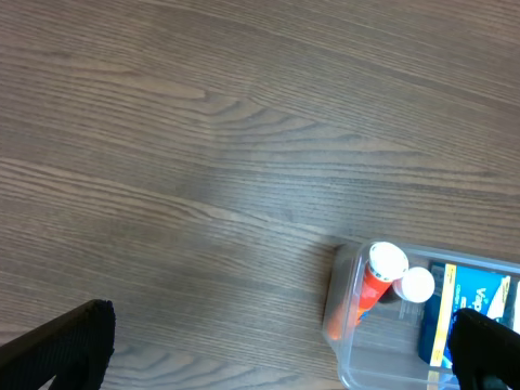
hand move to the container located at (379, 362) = 11.3 centimetres to the right; 27.5 centimetres down; 20.5 centimetres forward.
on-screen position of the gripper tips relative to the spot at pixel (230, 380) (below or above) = Above.
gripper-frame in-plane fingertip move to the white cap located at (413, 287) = 11.1 centimetres to the right; 12.6 centimetres down.
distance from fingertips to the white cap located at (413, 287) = 23.2 centimetres.
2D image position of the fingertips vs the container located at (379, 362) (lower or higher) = Higher.
